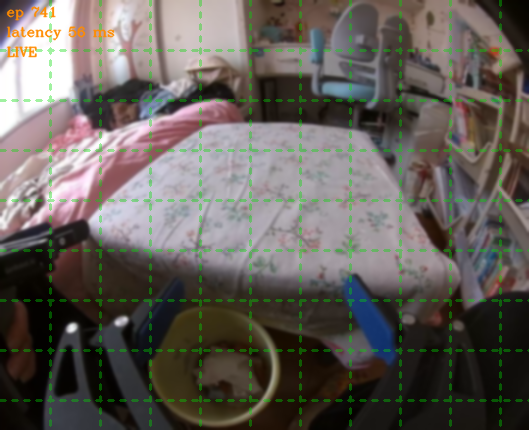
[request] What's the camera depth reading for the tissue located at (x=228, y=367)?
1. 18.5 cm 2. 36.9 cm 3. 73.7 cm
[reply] 2. 36.9 cm
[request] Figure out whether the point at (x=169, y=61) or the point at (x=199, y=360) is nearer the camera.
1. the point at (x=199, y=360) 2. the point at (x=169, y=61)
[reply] 1. the point at (x=199, y=360)
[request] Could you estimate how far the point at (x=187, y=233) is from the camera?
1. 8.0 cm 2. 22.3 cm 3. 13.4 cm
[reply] 2. 22.3 cm
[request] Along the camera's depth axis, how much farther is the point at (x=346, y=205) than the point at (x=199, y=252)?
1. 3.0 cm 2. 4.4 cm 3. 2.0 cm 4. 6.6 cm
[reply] 2. 4.4 cm
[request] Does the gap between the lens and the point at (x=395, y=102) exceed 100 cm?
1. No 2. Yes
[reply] 1. No
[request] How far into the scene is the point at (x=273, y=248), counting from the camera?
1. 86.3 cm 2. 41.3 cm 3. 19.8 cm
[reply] 3. 19.8 cm
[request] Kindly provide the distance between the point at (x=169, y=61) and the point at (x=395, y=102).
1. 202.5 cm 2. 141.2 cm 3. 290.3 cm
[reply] 2. 141.2 cm
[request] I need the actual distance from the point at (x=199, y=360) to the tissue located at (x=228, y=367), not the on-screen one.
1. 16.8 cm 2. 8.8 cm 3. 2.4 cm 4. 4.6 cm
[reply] 2. 8.8 cm
